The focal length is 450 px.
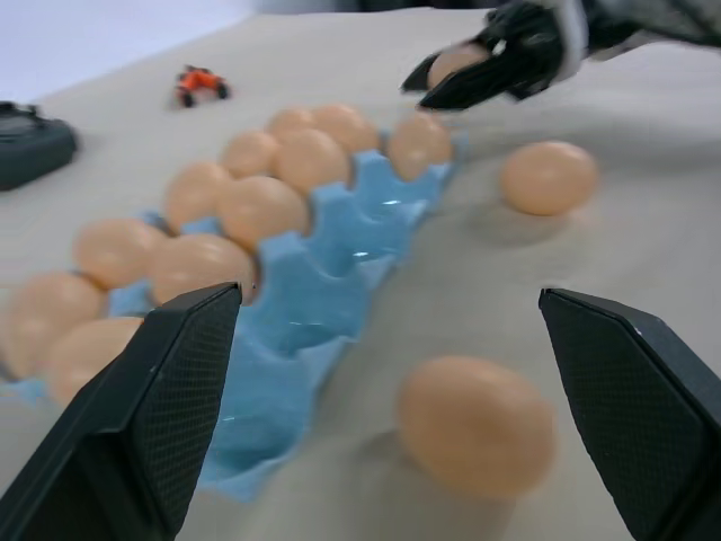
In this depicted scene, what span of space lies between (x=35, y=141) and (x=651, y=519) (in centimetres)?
47.2

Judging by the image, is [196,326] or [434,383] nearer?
[196,326]

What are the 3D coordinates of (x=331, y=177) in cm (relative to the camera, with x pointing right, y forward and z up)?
(-1.6, 24.5, 5.3)

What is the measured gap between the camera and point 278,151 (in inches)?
9.91

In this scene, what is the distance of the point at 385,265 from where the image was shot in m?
0.189

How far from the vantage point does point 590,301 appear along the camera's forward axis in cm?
8.6

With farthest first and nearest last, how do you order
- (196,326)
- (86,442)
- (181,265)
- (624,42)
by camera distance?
(624,42)
(181,265)
(196,326)
(86,442)

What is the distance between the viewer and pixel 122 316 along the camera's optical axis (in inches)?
6.97

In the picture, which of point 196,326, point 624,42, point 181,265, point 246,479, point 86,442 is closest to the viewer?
point 86,442

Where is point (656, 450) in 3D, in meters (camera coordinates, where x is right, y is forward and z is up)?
(0.043, 0.064, -0.026)

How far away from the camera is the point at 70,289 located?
17.7cm

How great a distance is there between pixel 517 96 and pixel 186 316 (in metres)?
0.309

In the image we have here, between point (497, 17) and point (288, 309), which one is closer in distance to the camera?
point (288, 309)

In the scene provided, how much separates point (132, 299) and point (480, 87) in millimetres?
254

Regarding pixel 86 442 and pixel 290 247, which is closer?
pixel 86 442

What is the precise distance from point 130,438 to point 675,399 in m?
0.073

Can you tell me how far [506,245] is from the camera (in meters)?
0.240

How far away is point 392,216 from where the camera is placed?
0.225 m

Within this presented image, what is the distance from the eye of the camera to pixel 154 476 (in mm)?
61

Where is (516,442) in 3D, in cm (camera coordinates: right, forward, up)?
(4.2, 11.9, -4.6)

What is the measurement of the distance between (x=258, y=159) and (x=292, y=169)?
0.021 metres

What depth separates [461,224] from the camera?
0.855 feet

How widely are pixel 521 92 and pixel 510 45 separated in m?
0.034
